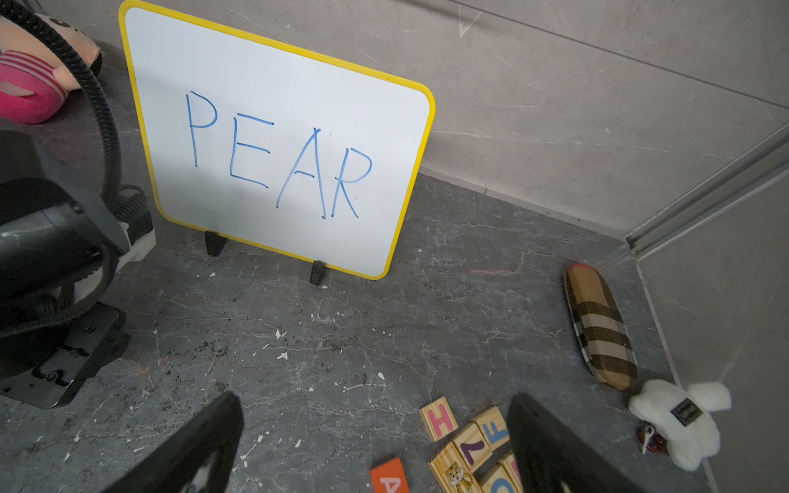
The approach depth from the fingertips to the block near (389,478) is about 8 cm.
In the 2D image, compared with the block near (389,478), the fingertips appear higher.
